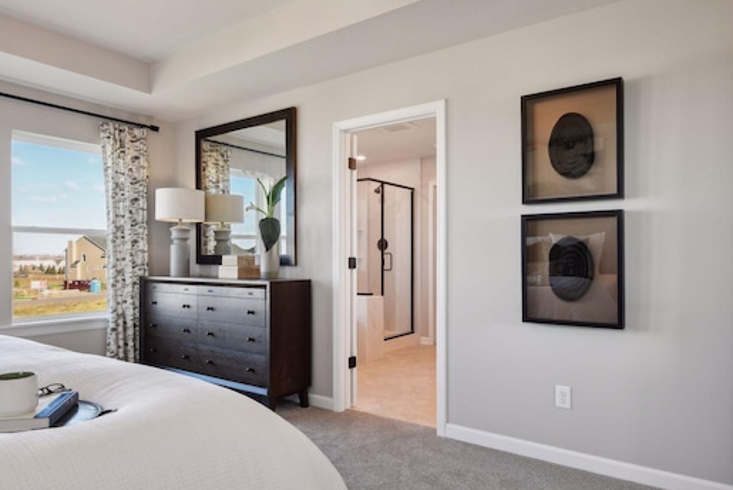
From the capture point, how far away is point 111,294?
4259 millimetres

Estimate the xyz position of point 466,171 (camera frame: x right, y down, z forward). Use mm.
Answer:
(592, -435, 3147)

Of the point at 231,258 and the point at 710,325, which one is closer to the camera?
the point at 710,325

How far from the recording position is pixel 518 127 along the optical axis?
296cm

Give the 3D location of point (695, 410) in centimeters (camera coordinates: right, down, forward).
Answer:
(152, 77, 243)

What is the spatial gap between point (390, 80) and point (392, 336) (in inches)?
143

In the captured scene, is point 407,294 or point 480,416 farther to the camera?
point 407,294

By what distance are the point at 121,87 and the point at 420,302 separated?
14.1ft

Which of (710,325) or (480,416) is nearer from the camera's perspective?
(710,325)

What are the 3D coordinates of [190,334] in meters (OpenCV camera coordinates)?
(-1.38, 0.70, 3.99)

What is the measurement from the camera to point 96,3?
3.08 meters

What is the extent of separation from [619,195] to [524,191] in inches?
18.6

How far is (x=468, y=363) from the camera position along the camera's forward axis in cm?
311

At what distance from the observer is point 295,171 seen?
3.97m

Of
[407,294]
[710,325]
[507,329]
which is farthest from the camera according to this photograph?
[407,294]

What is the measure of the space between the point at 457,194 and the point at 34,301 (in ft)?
10.9

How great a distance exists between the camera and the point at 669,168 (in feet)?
8.30

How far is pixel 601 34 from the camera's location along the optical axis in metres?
2.73

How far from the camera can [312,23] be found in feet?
9.99

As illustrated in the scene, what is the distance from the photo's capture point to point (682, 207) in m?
2.50

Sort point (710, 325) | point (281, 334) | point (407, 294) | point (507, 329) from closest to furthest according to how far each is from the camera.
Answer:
point (710, 325) < point (507, 329) < point (281, 334) < point (407, 294)

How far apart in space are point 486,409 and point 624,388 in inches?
30.0

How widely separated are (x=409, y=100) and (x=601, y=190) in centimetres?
134
